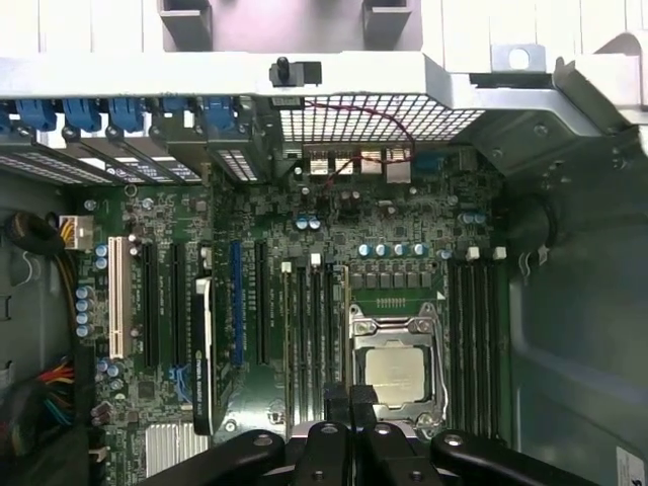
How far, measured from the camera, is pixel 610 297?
203 mm

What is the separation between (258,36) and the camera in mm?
316

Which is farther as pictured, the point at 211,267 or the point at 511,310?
the point at 511,310

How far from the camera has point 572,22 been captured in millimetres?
334

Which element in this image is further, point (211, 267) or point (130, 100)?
point (211, 267)

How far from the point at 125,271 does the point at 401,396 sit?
21.9 centimetres

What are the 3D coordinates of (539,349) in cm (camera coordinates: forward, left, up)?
(27.2, -14.8, -6.9)

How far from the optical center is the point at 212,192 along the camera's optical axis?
22.7 centimetres

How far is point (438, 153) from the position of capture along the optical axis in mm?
291

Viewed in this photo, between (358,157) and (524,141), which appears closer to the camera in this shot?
(524,141)

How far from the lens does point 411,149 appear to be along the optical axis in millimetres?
281

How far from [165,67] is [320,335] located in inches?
8.15

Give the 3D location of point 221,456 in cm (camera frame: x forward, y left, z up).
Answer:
(9.8, 2.5, -5.1)

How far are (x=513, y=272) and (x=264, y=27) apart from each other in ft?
0.892

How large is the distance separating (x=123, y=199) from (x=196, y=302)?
0.398ft

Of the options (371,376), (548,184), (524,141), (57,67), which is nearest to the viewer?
(57,67)

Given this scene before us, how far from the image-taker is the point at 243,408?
0.967 feet

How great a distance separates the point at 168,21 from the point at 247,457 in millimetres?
294

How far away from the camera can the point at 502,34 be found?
1.085ft

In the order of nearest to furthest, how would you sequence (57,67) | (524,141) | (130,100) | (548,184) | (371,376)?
(57,67) → (130,100) → (524,141) → (548,184) → (371,376)

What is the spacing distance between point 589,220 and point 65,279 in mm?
338

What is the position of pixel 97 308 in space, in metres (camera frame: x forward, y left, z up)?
(0.291, 0.164, -0.043)

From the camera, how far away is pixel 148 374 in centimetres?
29.3
